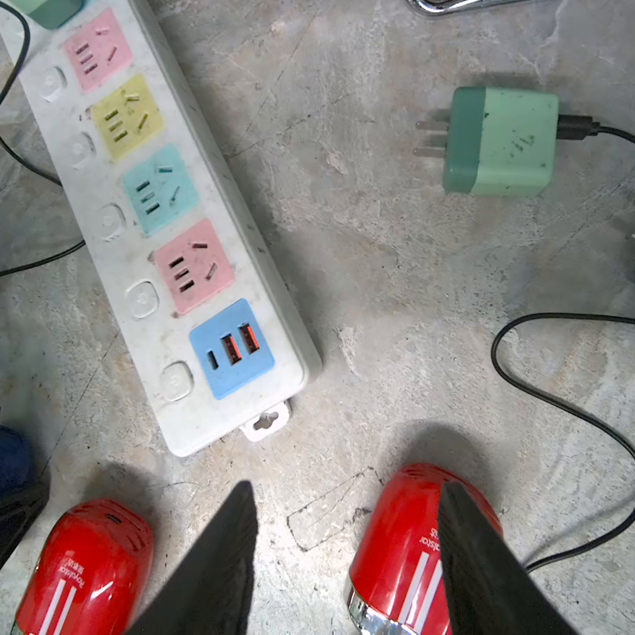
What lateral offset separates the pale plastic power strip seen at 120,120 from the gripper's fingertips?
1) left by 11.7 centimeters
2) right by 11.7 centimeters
1
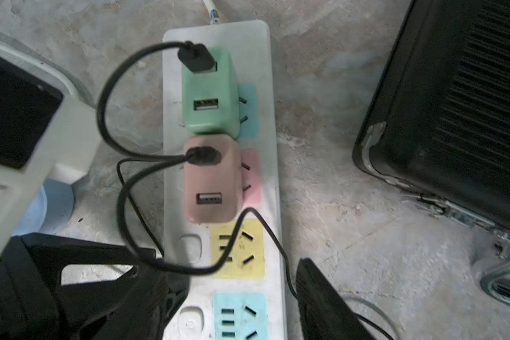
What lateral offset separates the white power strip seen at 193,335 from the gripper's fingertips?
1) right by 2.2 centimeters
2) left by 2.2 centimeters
2
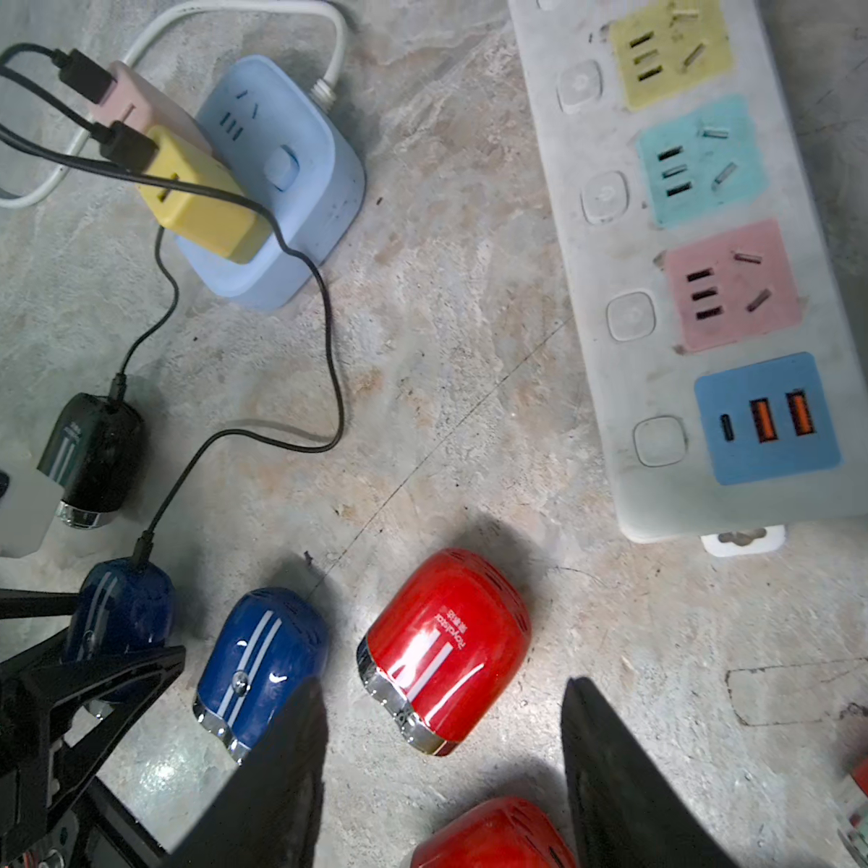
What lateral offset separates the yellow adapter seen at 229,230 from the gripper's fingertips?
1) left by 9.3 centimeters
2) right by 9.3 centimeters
1
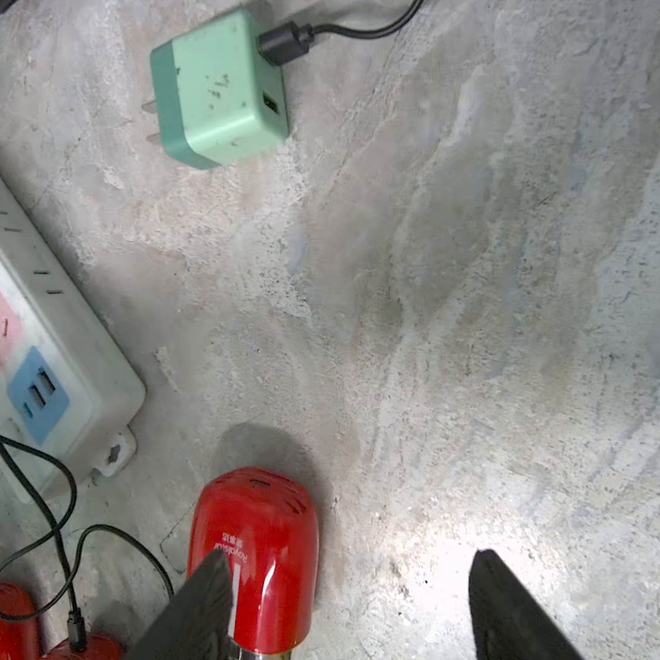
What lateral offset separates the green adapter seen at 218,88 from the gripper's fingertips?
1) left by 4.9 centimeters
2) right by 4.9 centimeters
1
